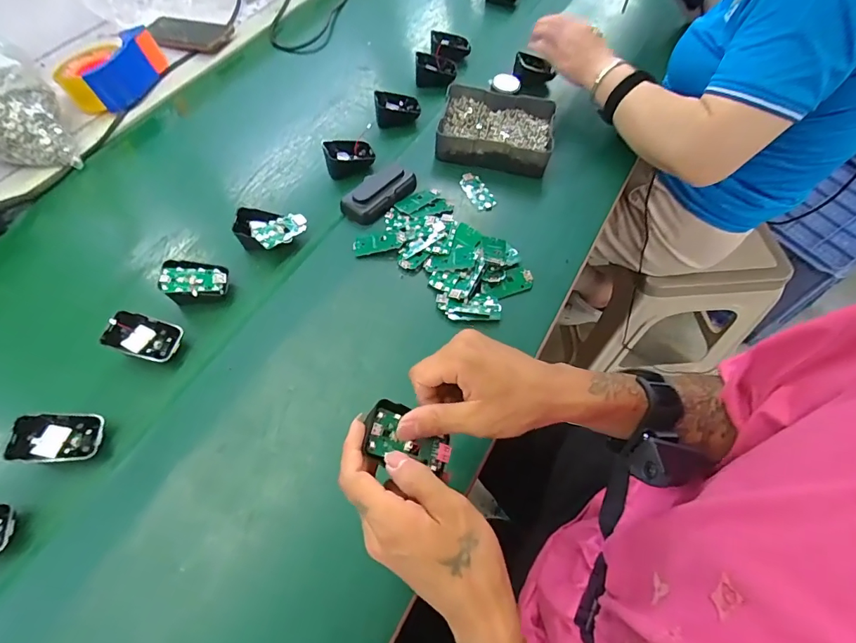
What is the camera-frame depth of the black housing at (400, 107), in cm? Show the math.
Opposite edges: (375, 109), (420, 109)
Actual size parallel to the image plane ≈ 6.9 cm
Size in pixels = 420 - 375 = 45 px
Focal length ≈ 440 px
Distance from the camera = focal length * actual size / size in pixels = 440 * 6.9 / 45 = 67.5 cm
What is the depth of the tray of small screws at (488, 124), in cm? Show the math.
Opposite edges: (439, 120), (553, 141)
Actual size parallel to the image plane ≈ 16.8 cm
Size in pixels = sqrt((553 - 439)^2 + (141 - 120)^2) = 116 px
Distance from the camera = focal length * actual size / size in pixels = 440 * 16.8 / 116 = 63.7 cm
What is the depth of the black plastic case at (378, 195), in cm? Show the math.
Opposite edges: (347, 218), (409, 170)
Actual size parallel to the image plane ≈ 10.3 cm
Size in pixels = sqrt((409 - 347)^2 + (218 - 170)^2) = 78 px
Distance from the camera = focal length * actual size / size in pixels = 440 * 10.3 / 78 = 58.1 cm
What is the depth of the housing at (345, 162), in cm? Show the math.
Opposite edges: (324, 157), (375, 157)
Actual size parallel to the image plane ≈ 7.2 cm
Size in pixels = 375 - 324 = 51 px
Distance from the camera = focal length * actual size / size in pixels = 440 * 7.2 / 51 = 62.1 cm
